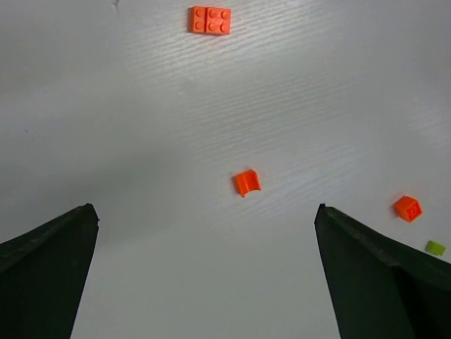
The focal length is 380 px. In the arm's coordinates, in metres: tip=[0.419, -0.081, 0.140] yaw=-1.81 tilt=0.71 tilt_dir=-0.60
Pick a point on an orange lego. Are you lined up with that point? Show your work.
Orange lego: at (408, 208)
Where the gripper would land if lowered vertically: (158, 156)
Offset right in the picture: about 0.217 m
Offset up in the picture: about -0.060 m
Picture right, in the arm's axes = (cos(yaw), sin(yaw)) = (cos(-1.81), sin(-1.81)) = (-0.237, -0.972)
Picture up, in the arm's axes = (-sin(yaw), cos(yaw)) = (0.972, -0.237)
Move = offset right * picture right + offset up * picture up = 0.217 * (-0.237, -0.972) + (-0.060) * (0.972, -0.237) = (-0.110, -0.197) m
New position = tip + move = (0.419, -0.081) + (-0.110, -0.197) = (0.309, -0.278) m
Distance to move = sqrt((-0.110)^2 + (-0.197)^2) = 0.226 m
Lined up (within 0.02 m)? 0.226 >= 0.02, so no
